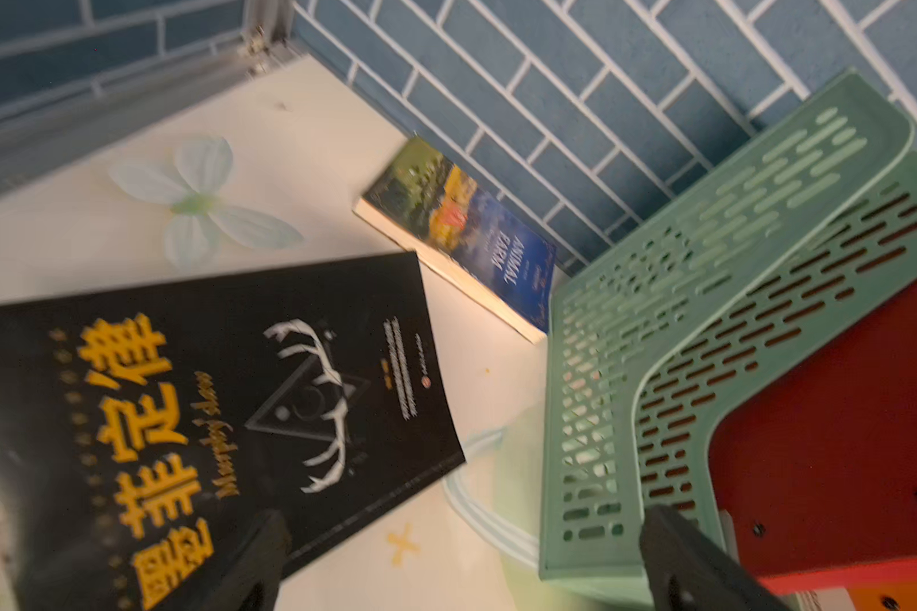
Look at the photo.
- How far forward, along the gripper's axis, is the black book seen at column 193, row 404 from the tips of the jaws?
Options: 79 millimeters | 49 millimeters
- 79 millimeters
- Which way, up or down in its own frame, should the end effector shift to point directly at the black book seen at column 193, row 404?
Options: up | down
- down
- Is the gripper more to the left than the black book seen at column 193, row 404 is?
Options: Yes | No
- No
